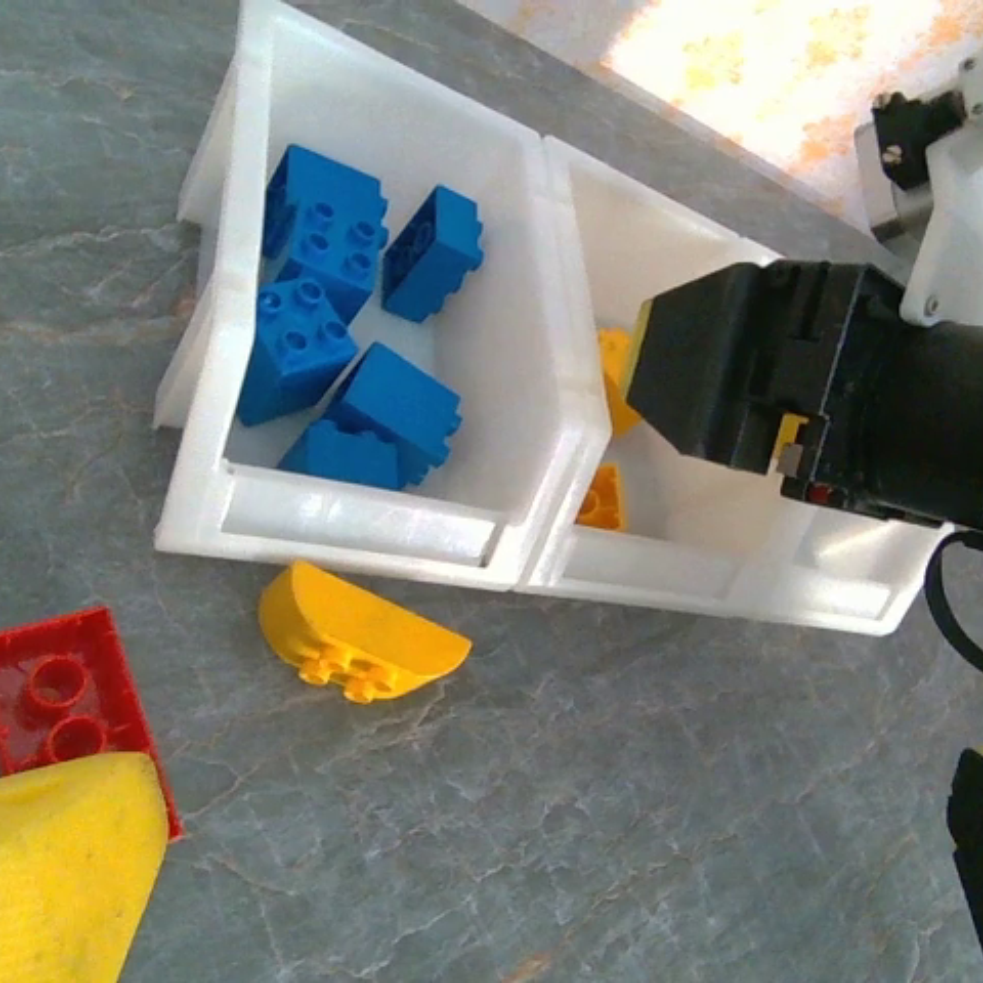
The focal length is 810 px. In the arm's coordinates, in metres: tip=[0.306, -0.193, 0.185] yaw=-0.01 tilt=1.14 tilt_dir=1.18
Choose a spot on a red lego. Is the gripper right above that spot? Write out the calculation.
Red lego: at (52, 680)
Spot straight below the gripper: (156, 898)
Error right in the image: about -0.041 m
Error up in the image: about 0.047 m
Image right, in the arm's axes = (cos(yaw), sin(yaw)) = (cos(-0.01), sin(-0.01)) = (1.000, -0.010)
Image up, in the arm's axes = (-sin(yaw), cos(yaw)) = (0.010, 1.000)
Move = error right * image right + error up * image up = -0.041 * (1.000, -0.010) + 0.047 * (0.010, 1.000) = (-0.041, 0.047) m
New position = tip + move = (0.306, -0.193) + (-0.041, 0.047) = (0.265, -0.146) m
Distance to move = sqrt((-0.041)^2 + 0.047^2) = 0.062 m
Lined up (within 0.02 m)? 0.062 >= 0.02, so no
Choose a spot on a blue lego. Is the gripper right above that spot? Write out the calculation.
Blue lego: at (435, 250)
Spot straight below the gripper: (156, 898)
Error right in the image: about 0.040 m
Error up in the image: about 0.227 m
Image right, in the arm's axes = (cos(yaw), sin(yaw)) = (cos(-0.01), sin(-0.01)) = (1.000, -0.010)
Image up, in the arm's axes = (-sin(yaw), cos(yaw)) = (0.010, 1.000)
Move = error right * image right + error up * image up = 0.040 * (1.000, -0.010) + 0.227 * (0.010, 1.000) = (0.042, 0.227) m
New position = tip + move = (0.306, -0.193) + (0.042, 0.227) = (0.348, 0.034) m
Distance to move = sqrt(0.042^2 + 0.227^2) = 0.231 m
Lined up (within 0.02 m)? 0.231 >= 0.02, so no
